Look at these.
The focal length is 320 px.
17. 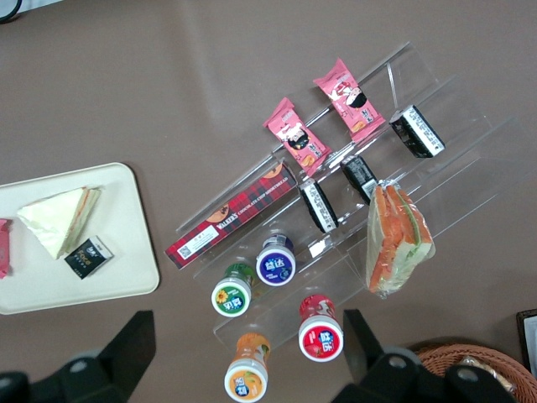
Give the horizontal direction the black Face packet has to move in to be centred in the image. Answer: right
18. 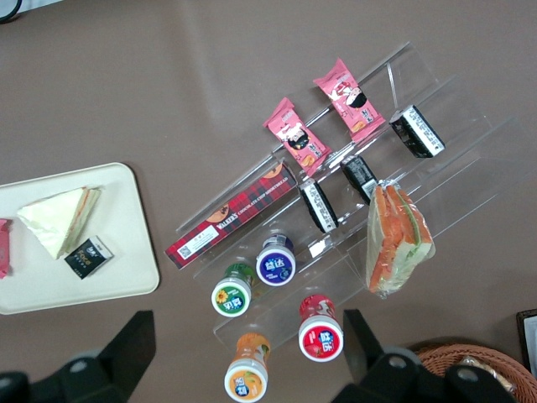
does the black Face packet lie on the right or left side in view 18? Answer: left
